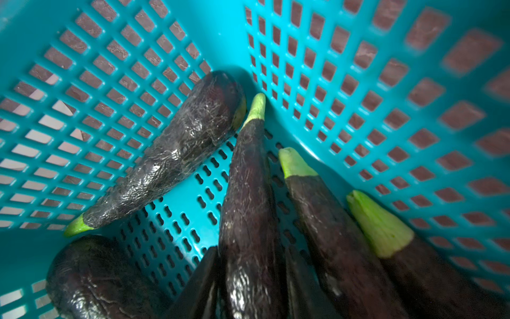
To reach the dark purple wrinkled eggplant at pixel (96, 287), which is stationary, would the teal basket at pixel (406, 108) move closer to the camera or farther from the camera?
Farther.
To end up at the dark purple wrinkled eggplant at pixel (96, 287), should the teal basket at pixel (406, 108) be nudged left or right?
Left.
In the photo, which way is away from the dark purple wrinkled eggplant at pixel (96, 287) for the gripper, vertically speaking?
Up.
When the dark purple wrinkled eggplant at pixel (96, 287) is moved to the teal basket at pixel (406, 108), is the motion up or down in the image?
Up.
